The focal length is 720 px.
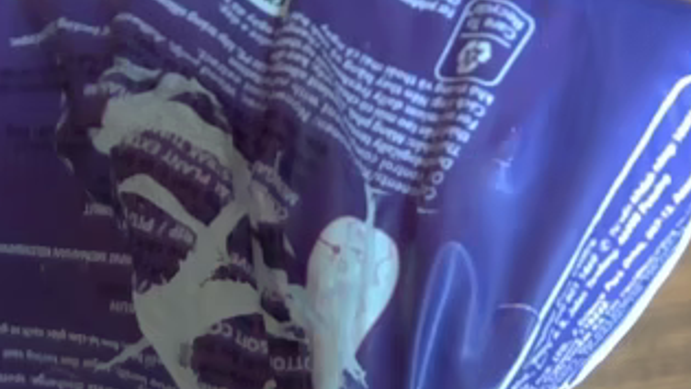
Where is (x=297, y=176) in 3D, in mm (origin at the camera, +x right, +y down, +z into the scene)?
(-6, -2, 82)

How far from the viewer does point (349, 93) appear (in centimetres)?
8.6

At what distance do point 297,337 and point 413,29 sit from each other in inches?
1.57

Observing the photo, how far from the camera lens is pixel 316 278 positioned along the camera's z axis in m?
0.08

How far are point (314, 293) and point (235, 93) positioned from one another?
27 mm

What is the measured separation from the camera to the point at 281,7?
0.09 metres

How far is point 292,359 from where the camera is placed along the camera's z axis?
0.251 ft

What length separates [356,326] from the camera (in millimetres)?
76

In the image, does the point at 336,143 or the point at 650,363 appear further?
the point at 650,363

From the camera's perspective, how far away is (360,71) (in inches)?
3.42

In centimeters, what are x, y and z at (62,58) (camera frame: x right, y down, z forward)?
(-3.7, -1.7, 9.4)

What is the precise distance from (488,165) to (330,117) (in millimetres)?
19

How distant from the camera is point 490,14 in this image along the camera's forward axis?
0.09m

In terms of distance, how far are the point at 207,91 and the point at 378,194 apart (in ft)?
0.08

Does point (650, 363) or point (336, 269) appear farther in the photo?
point (650, 363)

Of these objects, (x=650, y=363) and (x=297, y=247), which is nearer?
(x=297, y=247)

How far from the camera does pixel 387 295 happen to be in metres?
0.08

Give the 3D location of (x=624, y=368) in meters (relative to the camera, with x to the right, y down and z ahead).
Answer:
(0.132, 0.082, 0.331)

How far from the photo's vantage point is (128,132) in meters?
0.09
